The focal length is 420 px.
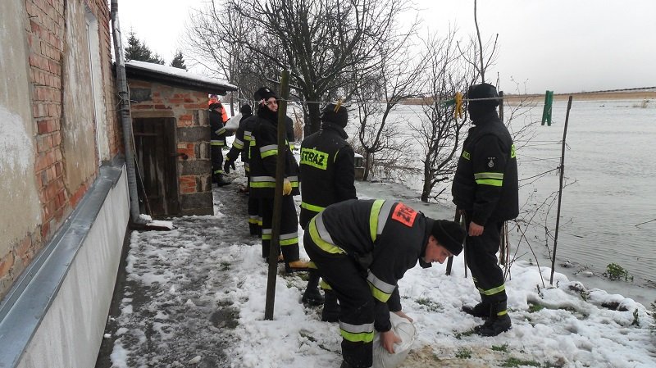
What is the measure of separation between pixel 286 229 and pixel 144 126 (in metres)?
3.26

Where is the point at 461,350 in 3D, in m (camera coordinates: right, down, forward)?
(1.04, 1.30, 3.28)

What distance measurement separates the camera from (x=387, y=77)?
1201 centimetres

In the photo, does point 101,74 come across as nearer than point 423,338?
No

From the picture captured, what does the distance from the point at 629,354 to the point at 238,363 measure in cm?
300

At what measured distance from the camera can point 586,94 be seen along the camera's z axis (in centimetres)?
380

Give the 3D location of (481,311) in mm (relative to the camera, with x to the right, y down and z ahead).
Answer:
(1408, 1164, 3844)

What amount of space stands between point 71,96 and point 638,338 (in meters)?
4.92

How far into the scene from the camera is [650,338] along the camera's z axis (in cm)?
353

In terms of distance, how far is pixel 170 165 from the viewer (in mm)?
6629

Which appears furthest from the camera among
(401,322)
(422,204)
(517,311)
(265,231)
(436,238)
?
(422,204)

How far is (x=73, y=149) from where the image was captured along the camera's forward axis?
9.61 feet

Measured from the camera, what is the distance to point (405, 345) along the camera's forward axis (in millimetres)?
2967

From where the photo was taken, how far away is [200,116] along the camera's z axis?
6.65m

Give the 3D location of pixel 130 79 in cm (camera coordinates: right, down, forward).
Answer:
(-293, -156, 623)

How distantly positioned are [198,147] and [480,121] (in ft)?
14.8

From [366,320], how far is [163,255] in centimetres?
312

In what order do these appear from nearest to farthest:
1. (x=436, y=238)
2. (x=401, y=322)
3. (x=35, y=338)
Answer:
(x=35, y=338) → (x=436, y=238) → (x=401, y=322)

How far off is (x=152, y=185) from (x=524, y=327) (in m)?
5.47

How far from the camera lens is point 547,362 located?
3.17 m

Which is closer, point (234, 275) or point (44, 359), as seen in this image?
point (44, 359)

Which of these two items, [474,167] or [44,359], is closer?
[44,359]

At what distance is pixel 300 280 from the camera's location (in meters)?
4.44
